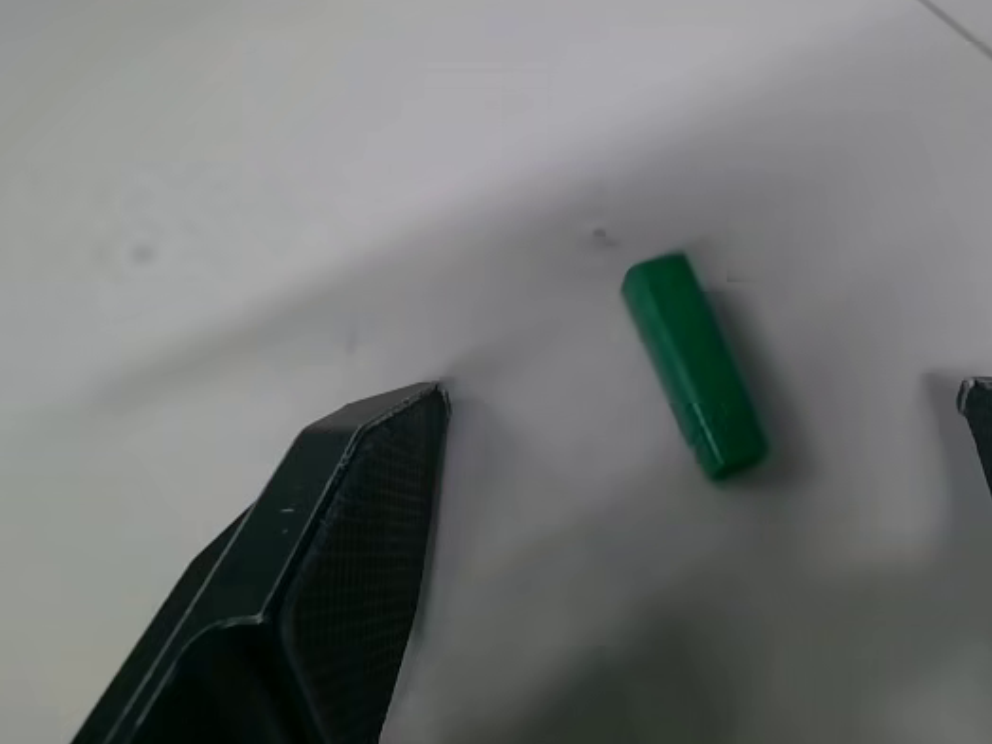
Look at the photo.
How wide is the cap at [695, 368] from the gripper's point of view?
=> I'd put it at 1.1cm.
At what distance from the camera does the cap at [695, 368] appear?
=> About 10.4cm.
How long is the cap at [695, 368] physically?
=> Maybe 3.4cm.
